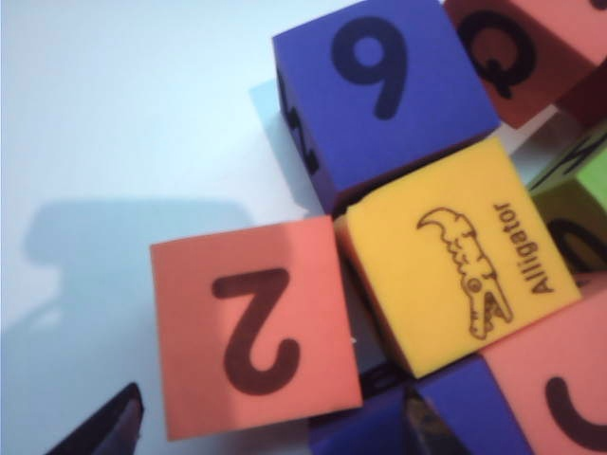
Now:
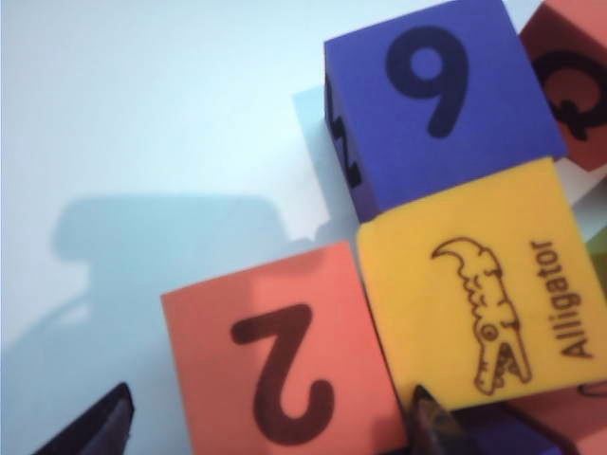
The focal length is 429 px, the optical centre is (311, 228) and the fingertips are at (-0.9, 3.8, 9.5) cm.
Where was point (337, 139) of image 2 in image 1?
[293, 129]
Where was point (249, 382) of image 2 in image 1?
[223, 336]
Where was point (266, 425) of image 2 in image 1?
[234, 375]
